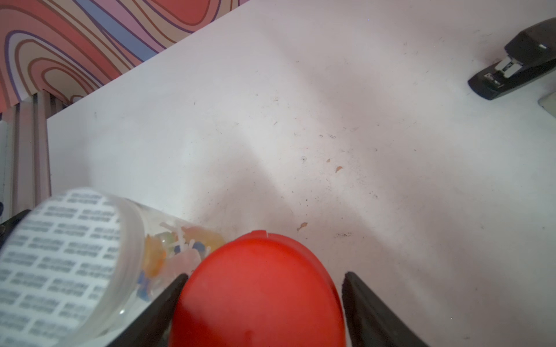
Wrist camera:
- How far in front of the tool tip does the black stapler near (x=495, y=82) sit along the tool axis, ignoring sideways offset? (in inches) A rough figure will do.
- 5 in.
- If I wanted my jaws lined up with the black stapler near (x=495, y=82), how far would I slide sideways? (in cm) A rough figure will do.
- Roughly 21 cm right.
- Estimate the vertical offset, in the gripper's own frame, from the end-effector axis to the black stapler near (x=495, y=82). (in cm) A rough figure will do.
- It's 8 cm up.
